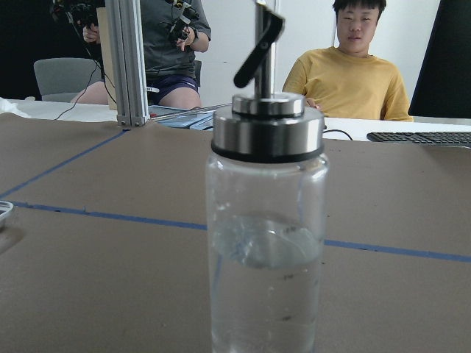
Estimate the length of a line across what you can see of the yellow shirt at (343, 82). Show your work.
True span: about 52.2 cm
Edge pixels: (287, 79), (404, 86)
Apparent span = sqrt((404 - 287)^2 + (86 - 79)^2) = 117 px
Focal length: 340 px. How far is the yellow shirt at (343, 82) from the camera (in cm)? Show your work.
Depth = focal length * true span / apparent span = 340 * 52.2 / 117 = 151.7 cm
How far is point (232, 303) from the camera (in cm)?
17.3
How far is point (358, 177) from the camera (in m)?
0.520
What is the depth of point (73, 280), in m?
0.293
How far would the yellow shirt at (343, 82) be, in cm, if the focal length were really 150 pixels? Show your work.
Depth = focal length * true span / apparent span = 150 * 52.2 / 117 = 66.9 cm
